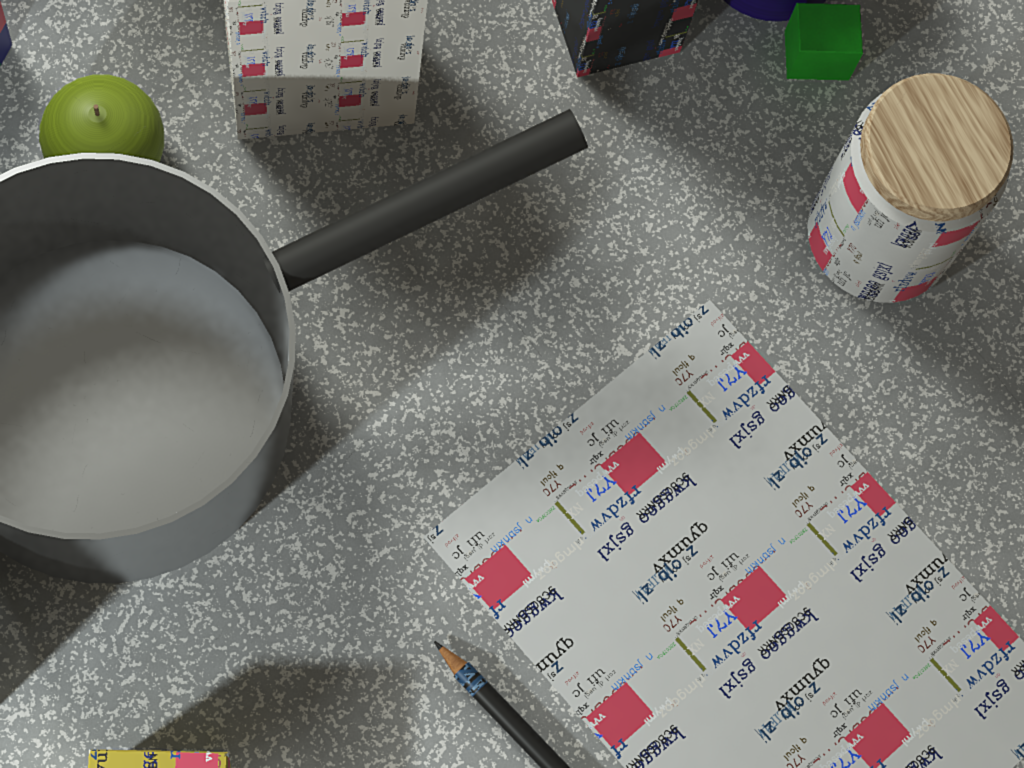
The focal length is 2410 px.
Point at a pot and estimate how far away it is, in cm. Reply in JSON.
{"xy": [168, 348], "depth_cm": 130.2}
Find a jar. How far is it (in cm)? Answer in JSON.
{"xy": [910, 187], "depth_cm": 121.8}
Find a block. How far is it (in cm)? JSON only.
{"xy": [823, 41], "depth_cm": 134.9}
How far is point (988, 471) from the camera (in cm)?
132.4
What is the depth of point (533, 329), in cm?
132.6
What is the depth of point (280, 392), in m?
1.30
